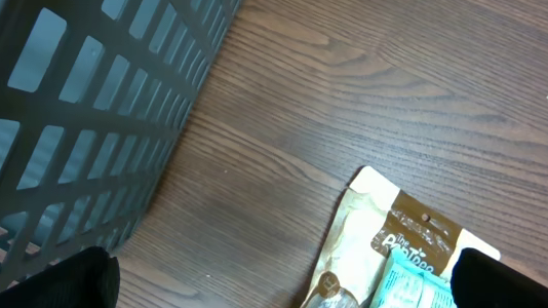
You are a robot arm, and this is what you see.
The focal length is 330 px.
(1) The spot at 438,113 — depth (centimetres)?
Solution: 32.3 cm
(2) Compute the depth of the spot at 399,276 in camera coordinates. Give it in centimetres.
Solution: 29.0 cm
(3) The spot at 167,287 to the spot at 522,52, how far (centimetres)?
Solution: 42.0 cm
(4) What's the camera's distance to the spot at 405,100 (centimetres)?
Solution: 32.5 cm
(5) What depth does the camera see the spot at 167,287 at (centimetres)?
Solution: 33.4 cm
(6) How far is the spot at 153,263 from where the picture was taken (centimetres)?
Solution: 33.6 cm
